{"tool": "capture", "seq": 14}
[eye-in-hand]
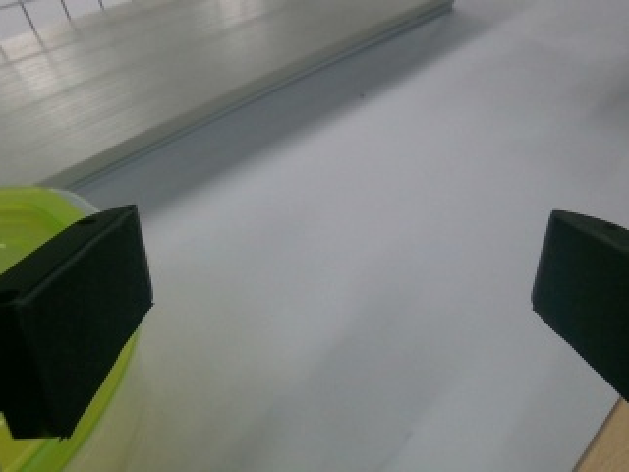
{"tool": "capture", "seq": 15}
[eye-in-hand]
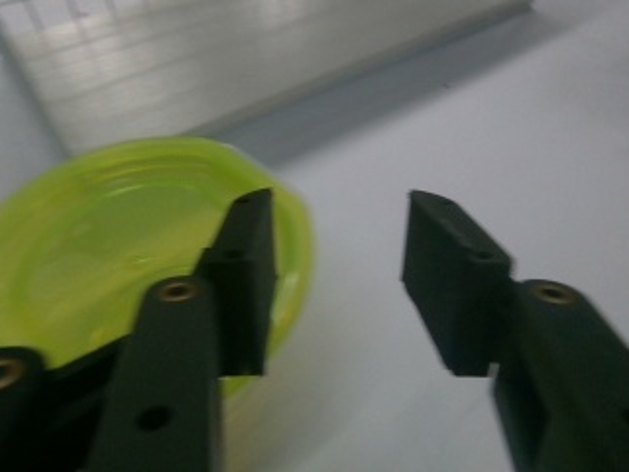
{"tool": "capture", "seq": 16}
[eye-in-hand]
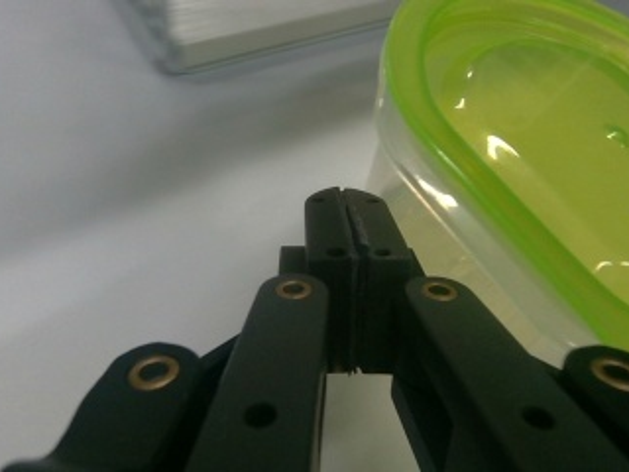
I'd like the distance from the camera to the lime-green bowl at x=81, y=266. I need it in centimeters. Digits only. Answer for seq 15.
15.1

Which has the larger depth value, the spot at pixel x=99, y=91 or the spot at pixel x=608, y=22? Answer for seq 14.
spot at pixel x=608, y=22

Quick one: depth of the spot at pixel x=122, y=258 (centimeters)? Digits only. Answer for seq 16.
11.7

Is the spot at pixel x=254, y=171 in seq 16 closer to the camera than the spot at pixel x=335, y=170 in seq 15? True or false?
true

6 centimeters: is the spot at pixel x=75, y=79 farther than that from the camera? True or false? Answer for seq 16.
true

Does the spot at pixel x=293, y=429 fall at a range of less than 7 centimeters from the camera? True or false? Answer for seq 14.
false

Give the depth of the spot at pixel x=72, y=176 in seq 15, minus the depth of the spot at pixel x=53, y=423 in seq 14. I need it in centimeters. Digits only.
8.7

